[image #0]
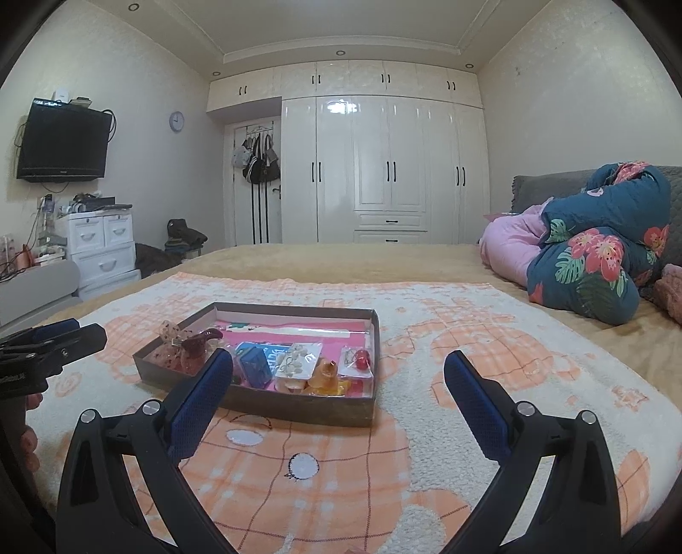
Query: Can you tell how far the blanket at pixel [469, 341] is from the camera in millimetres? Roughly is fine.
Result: 370 millimeters
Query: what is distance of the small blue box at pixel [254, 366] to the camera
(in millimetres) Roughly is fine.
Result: 266 millimeters
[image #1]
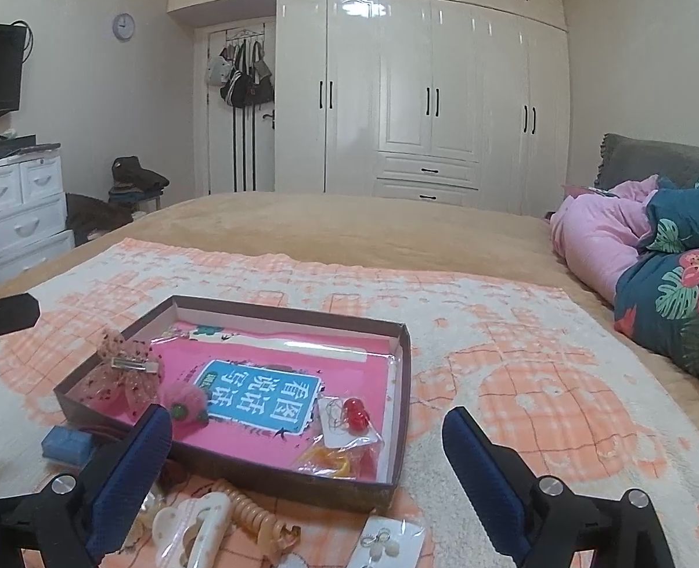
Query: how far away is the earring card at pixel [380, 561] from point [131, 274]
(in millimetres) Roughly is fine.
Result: 626 millimeters
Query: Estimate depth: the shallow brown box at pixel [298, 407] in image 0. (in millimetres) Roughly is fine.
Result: 222 millimeters
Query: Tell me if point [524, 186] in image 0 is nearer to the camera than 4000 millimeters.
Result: yes
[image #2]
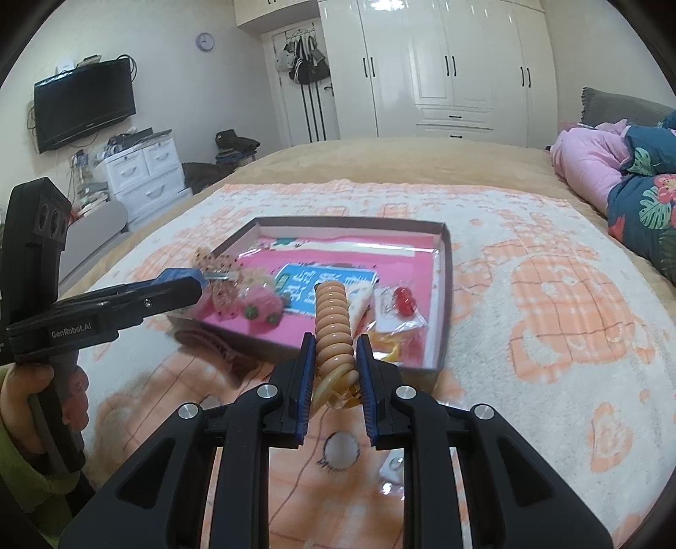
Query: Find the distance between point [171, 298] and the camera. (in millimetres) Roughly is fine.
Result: 136 millimeters
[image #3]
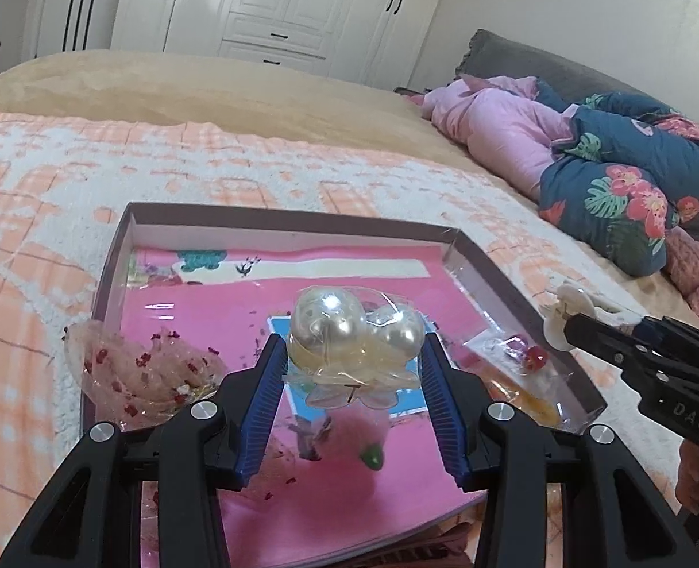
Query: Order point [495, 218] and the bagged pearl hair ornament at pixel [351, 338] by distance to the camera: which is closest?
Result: the bagged pearl hair ornament at pixel [351, 338]
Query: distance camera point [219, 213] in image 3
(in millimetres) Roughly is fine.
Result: 242 millimeters
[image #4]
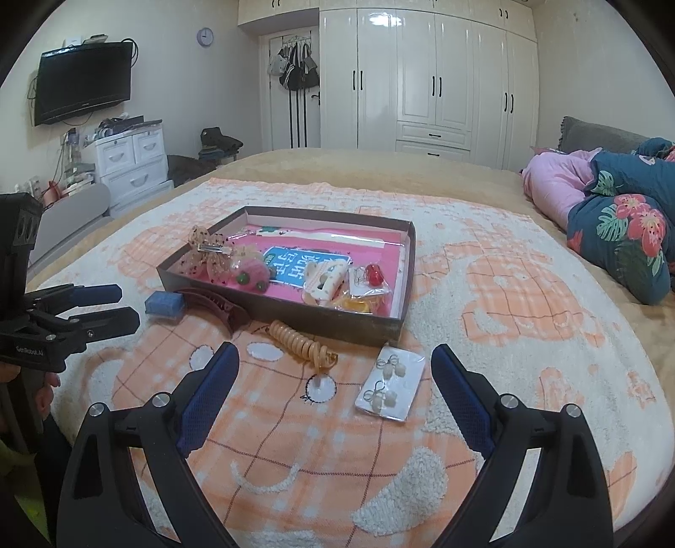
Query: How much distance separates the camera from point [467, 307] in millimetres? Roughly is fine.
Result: 265 millimeters
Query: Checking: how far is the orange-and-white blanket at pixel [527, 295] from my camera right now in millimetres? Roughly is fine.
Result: 280 millimeters
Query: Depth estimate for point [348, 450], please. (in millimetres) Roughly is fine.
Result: 144 millimeters
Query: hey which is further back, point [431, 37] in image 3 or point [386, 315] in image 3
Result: point [431, 37] in image 3
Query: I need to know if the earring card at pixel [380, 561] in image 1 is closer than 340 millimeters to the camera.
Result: yes
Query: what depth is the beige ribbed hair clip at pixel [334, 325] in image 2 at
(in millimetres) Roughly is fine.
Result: 119 millimeters
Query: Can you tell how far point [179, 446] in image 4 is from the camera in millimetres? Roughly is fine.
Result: 51 millimeters
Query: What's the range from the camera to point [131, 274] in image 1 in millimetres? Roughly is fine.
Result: 578 millimeters
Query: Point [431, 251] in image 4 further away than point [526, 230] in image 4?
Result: no
